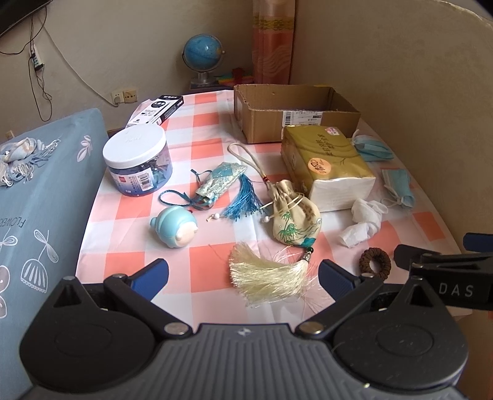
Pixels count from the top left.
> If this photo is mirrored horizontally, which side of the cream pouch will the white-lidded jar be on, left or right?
right
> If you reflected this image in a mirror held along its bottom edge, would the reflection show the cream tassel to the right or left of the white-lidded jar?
right
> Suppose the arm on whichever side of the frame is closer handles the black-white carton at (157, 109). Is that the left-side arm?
yes
